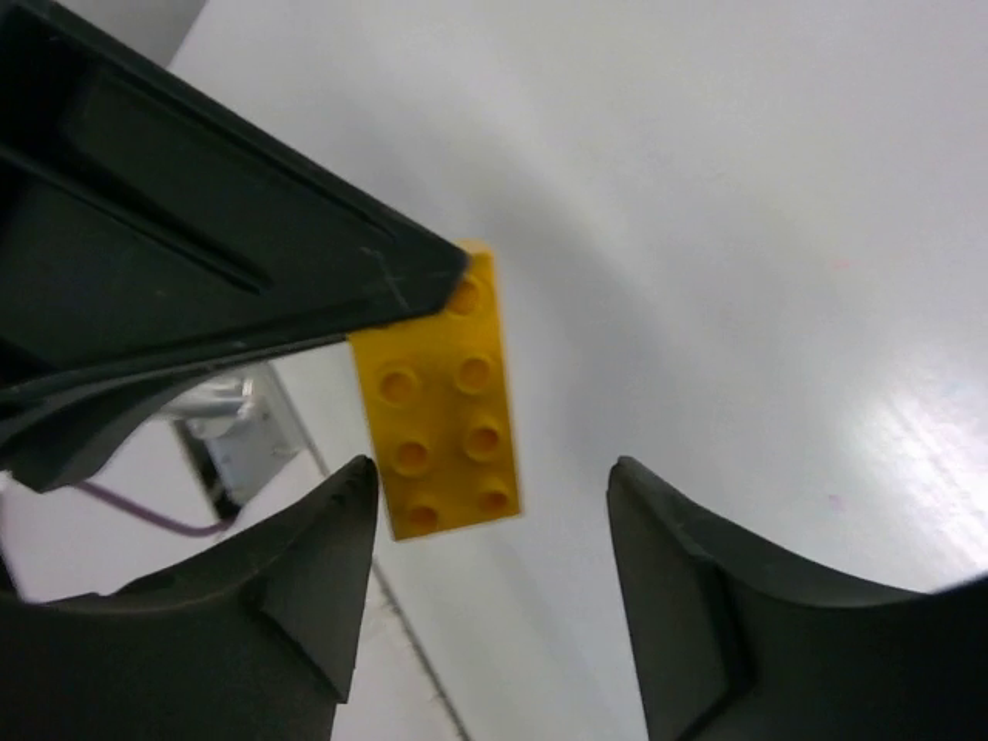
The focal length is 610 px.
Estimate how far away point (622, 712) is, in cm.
32.7
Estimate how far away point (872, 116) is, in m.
0.269
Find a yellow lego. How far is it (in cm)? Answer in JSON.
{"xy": [437, 405], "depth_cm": 12.9}
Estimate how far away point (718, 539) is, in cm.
9.0
